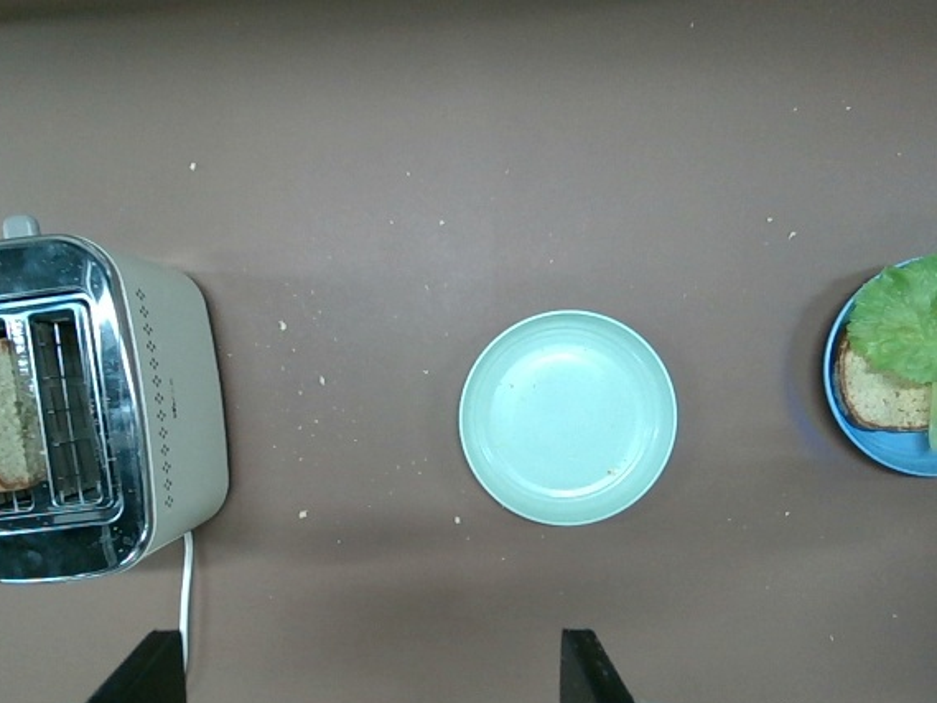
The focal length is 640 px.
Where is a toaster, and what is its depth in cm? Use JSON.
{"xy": [107, 333], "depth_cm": 44.3}
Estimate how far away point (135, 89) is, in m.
0.61
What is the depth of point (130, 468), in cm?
44.9
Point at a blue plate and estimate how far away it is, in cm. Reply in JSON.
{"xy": [901, 451], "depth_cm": 57.8}
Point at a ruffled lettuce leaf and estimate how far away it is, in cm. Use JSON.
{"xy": [891, 330], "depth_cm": 55.2}
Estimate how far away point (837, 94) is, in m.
0.58
